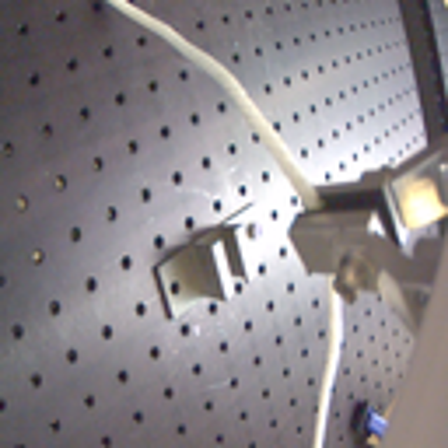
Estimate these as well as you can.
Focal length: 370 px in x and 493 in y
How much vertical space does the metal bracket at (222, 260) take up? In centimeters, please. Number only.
2.9
